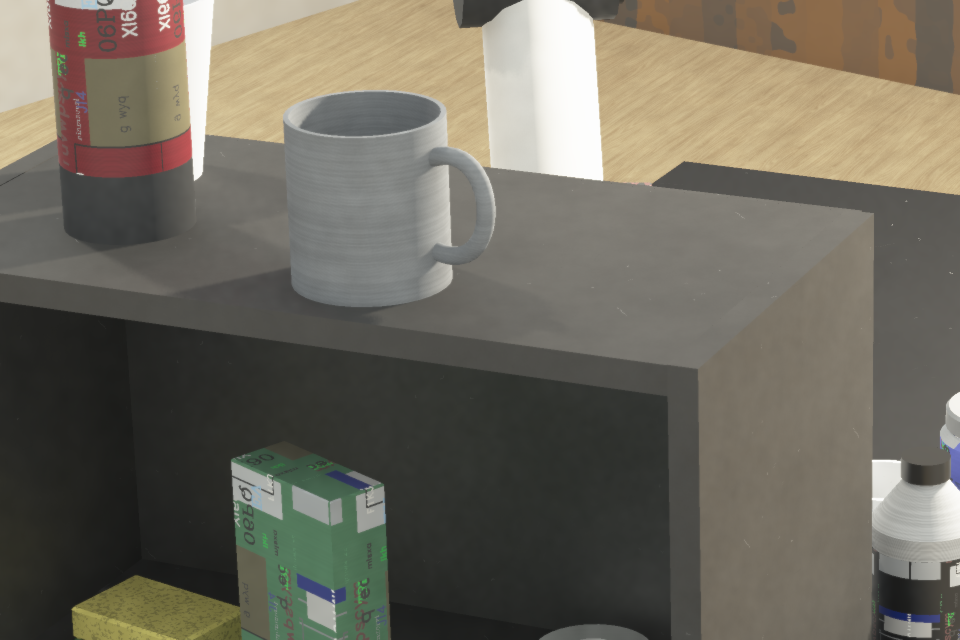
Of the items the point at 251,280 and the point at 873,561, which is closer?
the point at 251,280

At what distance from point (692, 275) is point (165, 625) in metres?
0.439

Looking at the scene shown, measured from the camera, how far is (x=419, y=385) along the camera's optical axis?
2.231m

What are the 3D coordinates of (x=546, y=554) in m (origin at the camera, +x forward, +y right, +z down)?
(2.231, 0.041, 0.144)

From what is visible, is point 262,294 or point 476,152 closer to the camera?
point 262,294

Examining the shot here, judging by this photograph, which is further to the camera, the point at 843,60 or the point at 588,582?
the point at 843,60

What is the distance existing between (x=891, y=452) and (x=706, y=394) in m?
0.711

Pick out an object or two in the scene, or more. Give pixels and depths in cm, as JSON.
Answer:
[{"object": "mug", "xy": [375, 198], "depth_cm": 192.1}]

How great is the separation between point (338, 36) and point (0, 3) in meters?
0.720

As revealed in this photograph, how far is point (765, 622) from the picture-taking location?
6.491 feet

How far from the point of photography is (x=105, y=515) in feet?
7.611

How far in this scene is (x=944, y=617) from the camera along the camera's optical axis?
2.182m

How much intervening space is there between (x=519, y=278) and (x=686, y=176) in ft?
3.861

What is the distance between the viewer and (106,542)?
2.325 metres

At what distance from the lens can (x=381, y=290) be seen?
193.9 centimetres

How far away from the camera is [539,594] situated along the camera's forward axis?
2.243 metres

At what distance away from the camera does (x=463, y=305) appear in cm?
194.0

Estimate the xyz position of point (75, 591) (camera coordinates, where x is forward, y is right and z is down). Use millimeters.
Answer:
(2297, -256, 172)
